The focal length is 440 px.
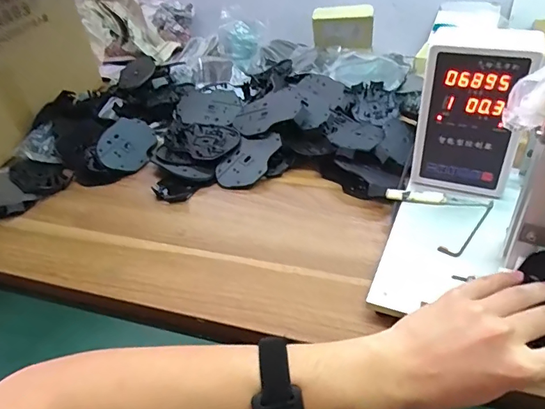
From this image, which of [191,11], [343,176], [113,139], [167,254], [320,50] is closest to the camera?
[167,254]

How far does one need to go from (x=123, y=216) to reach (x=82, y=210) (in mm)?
65

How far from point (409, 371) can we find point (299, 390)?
78mm

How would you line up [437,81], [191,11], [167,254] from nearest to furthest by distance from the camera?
[437,81] < [167,254] < [191,11]

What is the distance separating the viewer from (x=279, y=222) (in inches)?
22.73

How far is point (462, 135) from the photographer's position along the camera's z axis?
1.663ft

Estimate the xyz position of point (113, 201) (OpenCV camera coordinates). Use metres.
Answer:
(-0.223, -0.004, 0.622)

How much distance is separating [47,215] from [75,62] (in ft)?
1.746

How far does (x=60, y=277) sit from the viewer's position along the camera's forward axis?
0.522m

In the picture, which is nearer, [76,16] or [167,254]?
[167,254]

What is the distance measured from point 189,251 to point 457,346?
33.8 cm

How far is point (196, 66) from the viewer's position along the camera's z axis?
91.3cm

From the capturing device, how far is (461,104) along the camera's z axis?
488mm

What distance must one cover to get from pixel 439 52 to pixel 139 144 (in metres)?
0.461

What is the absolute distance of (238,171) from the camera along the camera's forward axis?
64.4 centimetres

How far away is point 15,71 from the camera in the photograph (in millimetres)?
805

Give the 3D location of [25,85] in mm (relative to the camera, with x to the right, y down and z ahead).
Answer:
(-480, -232, 859)

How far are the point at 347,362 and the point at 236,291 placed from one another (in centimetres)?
19.8

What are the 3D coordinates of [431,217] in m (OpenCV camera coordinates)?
(0.185, 0.015, 0.516)

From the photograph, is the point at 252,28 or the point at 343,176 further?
the point at 252,28

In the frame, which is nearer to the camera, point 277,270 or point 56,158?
point 277,270

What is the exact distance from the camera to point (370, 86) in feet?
2.543

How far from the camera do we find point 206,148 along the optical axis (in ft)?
2.197
